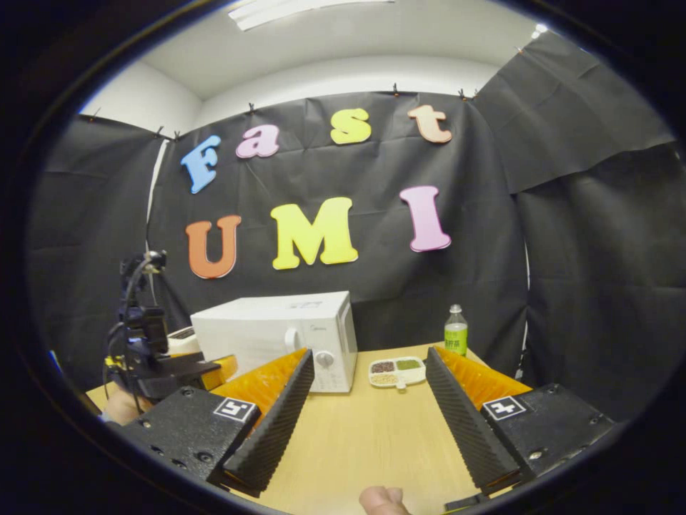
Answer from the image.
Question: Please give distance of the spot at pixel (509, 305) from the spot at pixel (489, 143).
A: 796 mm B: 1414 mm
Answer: A

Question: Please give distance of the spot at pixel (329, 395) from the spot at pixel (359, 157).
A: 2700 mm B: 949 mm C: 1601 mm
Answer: B

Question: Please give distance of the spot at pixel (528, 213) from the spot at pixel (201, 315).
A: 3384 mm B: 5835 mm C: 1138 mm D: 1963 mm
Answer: C

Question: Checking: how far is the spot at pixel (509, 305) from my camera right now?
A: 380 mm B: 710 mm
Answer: B

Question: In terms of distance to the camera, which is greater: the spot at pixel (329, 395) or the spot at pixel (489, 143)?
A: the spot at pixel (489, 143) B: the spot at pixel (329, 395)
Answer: A

